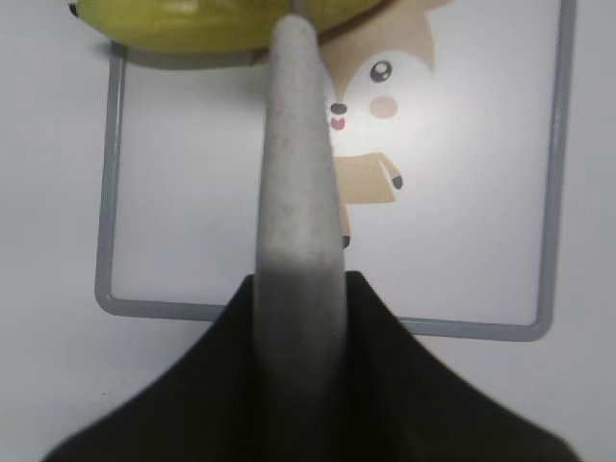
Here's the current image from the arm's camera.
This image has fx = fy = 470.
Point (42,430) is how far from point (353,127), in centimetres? 22.4
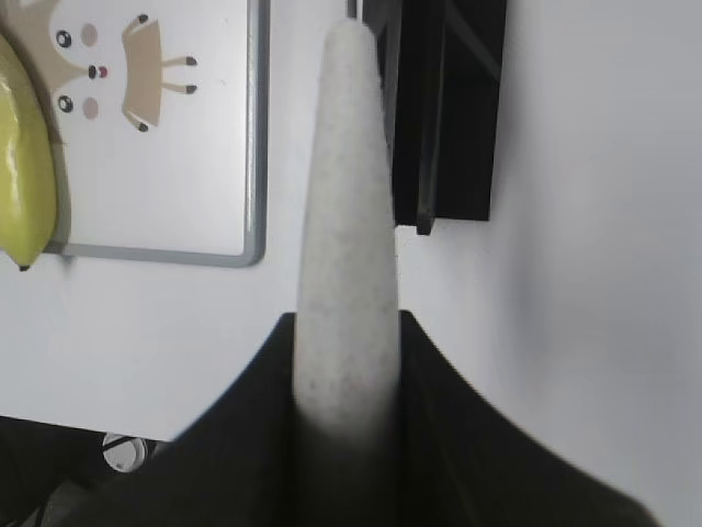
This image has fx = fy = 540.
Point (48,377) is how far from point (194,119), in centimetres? 20.6
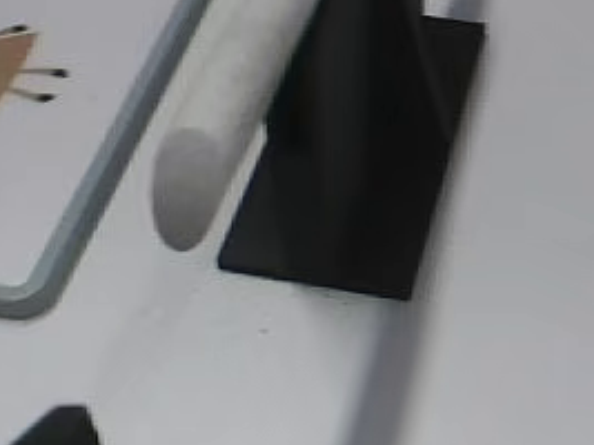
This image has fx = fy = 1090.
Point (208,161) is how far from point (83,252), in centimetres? 18.5
